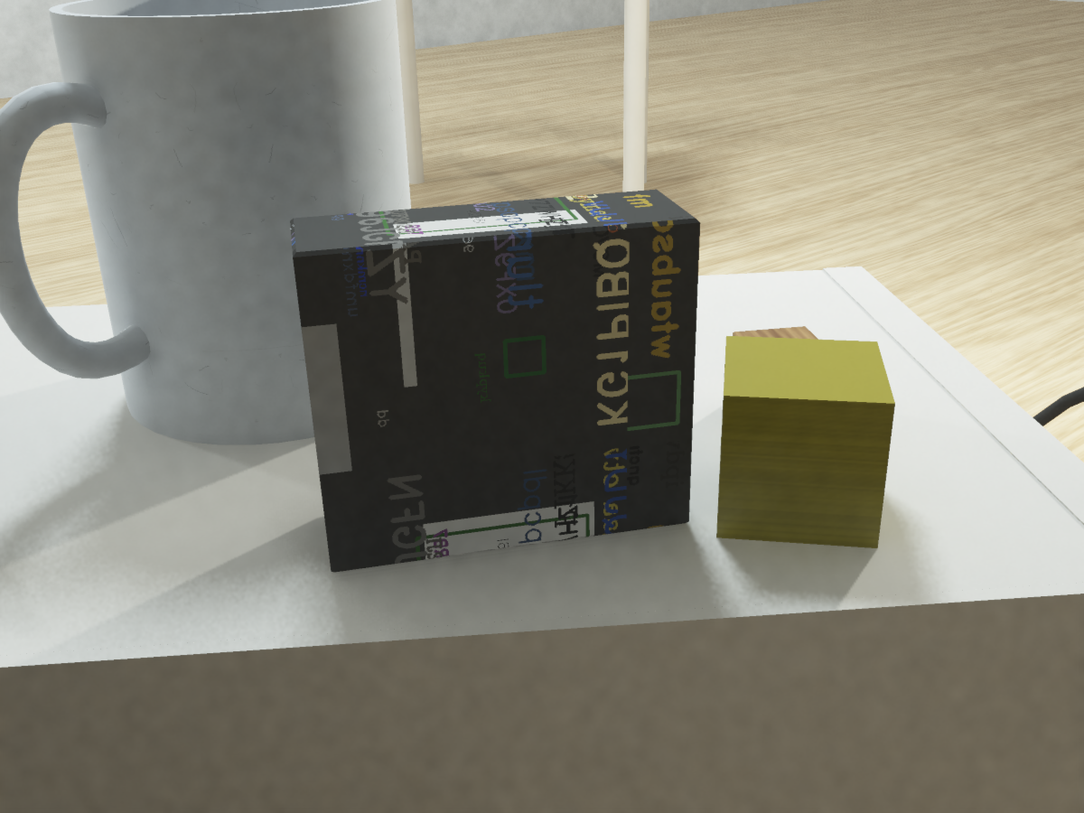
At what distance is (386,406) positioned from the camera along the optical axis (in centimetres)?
23.7

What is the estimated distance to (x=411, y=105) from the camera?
1.836m

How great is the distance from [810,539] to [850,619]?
2.6 centimetres

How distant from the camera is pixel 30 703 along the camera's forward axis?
227 millimetres

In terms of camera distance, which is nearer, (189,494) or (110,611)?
(110,611)

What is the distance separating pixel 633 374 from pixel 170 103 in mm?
133

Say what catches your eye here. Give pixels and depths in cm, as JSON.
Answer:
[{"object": "mug", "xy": [207, 192], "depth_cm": 28.1}]

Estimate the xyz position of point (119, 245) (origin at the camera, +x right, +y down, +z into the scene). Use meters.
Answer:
(-0.113, -0.043, 0.297)

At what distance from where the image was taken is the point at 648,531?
0.868ft

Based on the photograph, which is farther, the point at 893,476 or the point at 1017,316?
the point at 1017,316

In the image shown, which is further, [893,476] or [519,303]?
[893,476]

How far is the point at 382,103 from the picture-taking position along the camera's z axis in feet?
0.986

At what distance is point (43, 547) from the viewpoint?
10.40 inches

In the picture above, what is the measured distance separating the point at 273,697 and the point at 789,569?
0.116 metres

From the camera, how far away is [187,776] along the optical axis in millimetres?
238

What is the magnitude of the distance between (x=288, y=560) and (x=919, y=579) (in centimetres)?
14.2

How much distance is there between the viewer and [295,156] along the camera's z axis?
11.16 inches

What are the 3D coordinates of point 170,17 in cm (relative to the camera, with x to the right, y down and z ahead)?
(-8.8, -9.3, 26.4)
